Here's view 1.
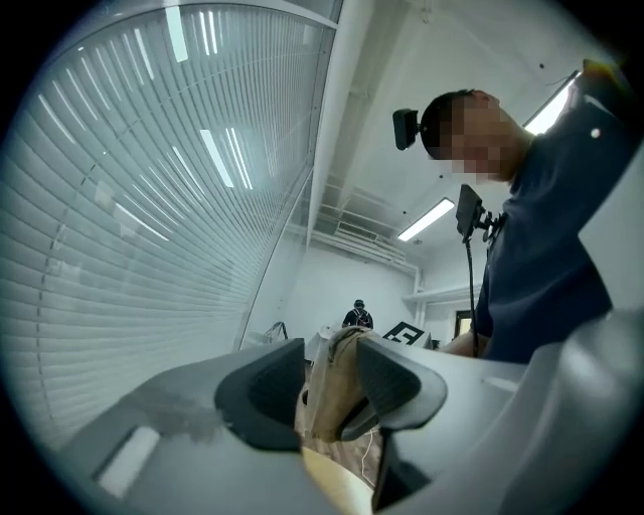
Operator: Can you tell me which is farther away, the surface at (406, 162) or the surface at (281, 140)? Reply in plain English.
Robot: The surface at (406, 162) is deeper.
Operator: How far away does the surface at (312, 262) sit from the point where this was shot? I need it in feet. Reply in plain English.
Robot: Its depth is about 12ft.
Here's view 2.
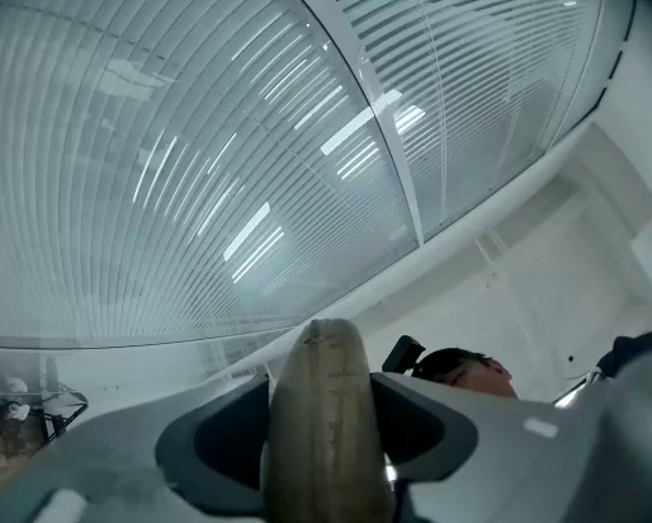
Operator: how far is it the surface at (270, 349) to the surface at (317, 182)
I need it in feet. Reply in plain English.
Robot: That's roughly 7ft.
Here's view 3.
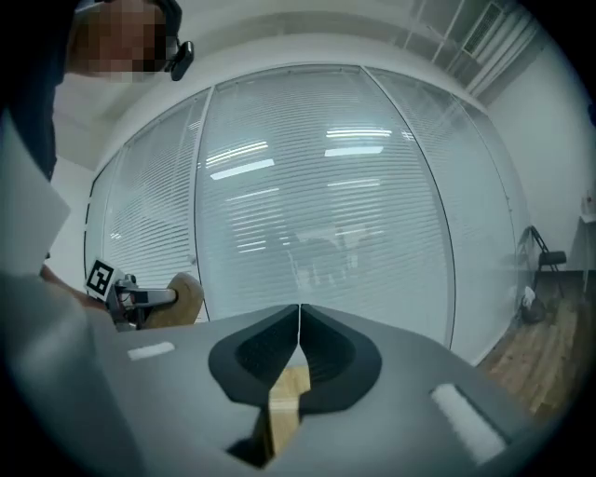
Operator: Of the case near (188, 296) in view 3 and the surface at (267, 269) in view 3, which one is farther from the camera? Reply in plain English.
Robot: It would be the surface at (267, 269) in view 3.
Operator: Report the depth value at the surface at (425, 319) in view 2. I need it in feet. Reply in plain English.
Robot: I'd say 7ft.
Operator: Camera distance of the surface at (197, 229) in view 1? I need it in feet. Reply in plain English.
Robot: Looks like 1ft.
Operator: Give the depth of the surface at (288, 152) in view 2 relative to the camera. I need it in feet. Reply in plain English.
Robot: The depth is 1ft.
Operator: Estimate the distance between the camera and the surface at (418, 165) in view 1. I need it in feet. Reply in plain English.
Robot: Around 6ft.
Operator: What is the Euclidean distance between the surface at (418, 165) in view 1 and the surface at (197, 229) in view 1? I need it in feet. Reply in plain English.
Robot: Roughly 9ft.
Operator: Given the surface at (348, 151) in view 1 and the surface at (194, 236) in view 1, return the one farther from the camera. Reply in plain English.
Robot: I think the surface at (348, 151) in view 1.
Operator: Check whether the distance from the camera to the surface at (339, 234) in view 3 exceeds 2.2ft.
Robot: no
